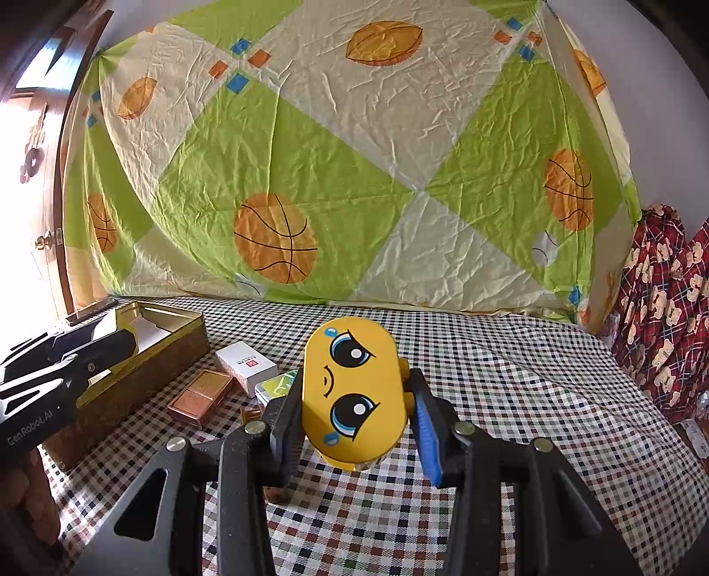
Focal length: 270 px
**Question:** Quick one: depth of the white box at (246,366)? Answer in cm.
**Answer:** 26 cm

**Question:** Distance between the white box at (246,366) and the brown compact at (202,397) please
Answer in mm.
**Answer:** 60 mm

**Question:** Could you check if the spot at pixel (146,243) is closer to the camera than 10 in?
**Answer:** No

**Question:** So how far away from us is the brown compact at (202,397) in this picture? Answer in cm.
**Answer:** 22 cm

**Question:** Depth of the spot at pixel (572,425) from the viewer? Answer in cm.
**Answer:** 19 cm

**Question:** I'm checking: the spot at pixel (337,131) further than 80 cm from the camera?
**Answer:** No

